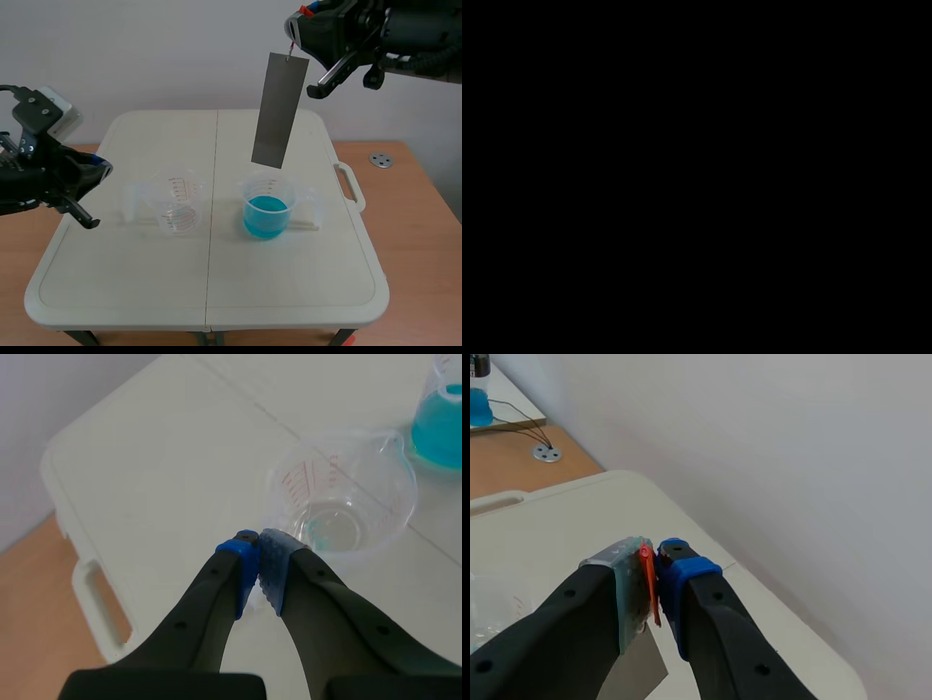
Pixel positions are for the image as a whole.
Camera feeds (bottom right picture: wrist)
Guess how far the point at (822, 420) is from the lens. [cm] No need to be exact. That's 58 cm.
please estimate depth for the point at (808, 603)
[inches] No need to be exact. Somewhere near 28 in.
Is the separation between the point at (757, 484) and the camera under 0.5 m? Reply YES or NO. NO.
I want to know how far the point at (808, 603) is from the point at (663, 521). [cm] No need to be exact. roughly 32 cm
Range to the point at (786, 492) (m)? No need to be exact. About 0.66 m.
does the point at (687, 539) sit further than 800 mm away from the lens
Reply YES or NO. NO.
